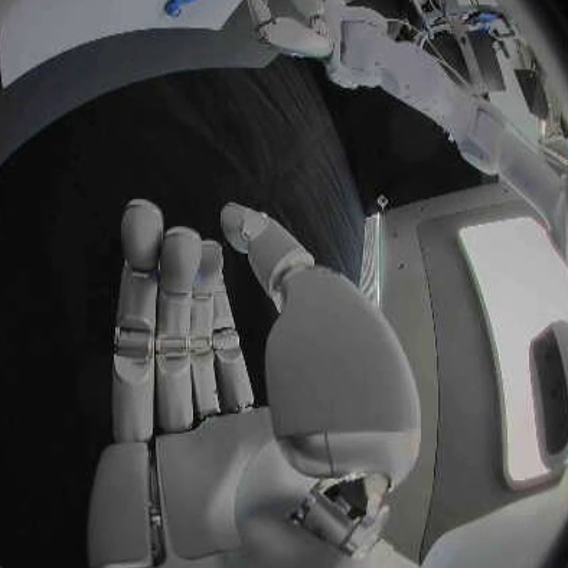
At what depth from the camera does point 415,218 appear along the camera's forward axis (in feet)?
8.592

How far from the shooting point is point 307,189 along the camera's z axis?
1.355 m

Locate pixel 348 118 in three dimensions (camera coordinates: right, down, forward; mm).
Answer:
(1014, -1961, 2471)

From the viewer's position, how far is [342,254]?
6.348 ft

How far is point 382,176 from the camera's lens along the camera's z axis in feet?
9.494

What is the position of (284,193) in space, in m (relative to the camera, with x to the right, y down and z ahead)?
(0.012, -0.417, 1.084)

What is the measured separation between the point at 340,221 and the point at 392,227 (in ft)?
4.670

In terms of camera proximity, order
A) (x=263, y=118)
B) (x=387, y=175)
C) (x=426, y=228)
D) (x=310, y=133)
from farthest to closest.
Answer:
(x=387, y=175) > (x=426, y=228) > (x=310, y=133) > (x=263, y=118)

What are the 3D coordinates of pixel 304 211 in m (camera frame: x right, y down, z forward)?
(0.146, -0.391, 1.278)

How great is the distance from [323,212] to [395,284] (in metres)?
1.208

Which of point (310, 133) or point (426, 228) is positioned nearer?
point (310, 133)

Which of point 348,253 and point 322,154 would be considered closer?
point 322,154

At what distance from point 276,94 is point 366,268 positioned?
2061mm

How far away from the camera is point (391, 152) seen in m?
2.600

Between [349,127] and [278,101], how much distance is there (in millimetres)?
1984

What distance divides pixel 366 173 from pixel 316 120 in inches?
62.86

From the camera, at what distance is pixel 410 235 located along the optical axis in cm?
246.6

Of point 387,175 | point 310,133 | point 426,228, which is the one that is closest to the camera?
point 310,133

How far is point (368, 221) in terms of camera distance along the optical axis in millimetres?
3320

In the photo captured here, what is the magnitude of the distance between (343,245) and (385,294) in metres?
0.691

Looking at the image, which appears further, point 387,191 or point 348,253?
point 387,191

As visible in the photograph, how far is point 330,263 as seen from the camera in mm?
1633

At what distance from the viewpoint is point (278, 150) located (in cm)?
106.8
